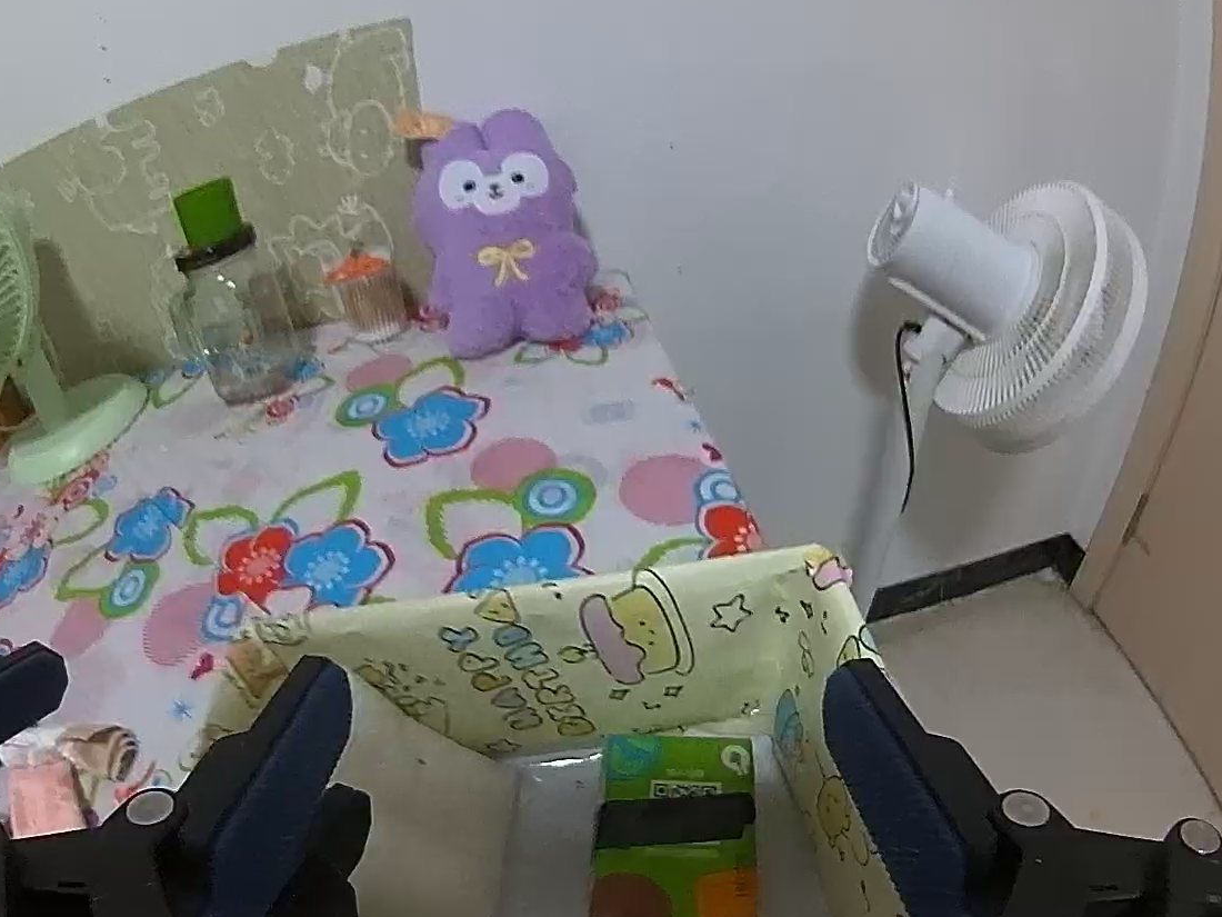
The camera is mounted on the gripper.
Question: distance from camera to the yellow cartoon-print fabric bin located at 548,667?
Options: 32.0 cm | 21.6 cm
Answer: 21.6 cm

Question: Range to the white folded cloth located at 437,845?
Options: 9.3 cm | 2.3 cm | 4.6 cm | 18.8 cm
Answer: 18.8 cm

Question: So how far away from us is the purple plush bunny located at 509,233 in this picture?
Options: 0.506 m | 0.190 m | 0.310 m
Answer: 0.506 m

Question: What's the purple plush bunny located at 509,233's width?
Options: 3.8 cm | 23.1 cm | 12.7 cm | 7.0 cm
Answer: 12.7 cm

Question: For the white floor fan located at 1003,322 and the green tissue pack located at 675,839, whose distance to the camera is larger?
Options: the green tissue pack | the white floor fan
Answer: the white floor fan

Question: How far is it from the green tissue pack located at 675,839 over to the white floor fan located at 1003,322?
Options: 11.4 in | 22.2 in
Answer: 22.2 in

